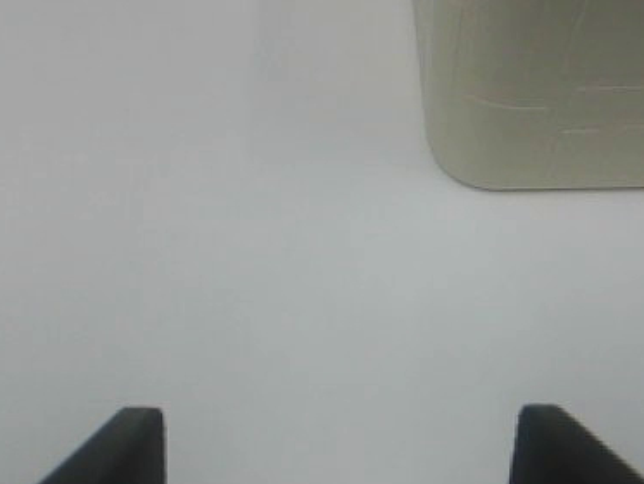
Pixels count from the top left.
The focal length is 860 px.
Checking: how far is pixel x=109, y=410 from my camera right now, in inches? 13.5
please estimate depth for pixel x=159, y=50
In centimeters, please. 44.8
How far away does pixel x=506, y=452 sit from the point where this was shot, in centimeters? 33.5
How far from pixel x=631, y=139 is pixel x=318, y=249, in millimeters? 142
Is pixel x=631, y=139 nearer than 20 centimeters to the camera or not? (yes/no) no
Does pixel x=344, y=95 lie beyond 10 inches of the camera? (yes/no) yes
